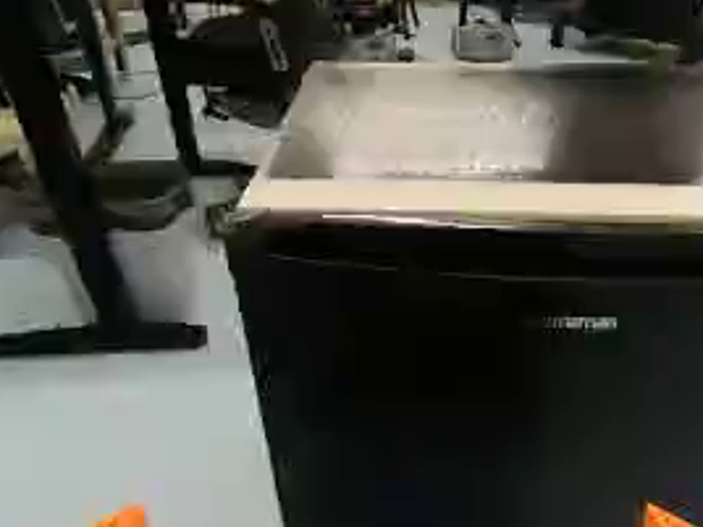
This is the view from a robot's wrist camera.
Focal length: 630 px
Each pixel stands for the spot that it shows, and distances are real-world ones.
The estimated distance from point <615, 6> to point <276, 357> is 3.97 m.
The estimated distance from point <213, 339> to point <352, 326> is 1.27 m.
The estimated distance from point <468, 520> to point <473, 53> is 3.56 m.
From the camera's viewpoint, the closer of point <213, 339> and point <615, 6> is point <213, 339>.
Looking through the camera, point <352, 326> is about 0.46 m away.
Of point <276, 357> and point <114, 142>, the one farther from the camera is point <114, 142>.
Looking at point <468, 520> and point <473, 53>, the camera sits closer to point <468, 520>.
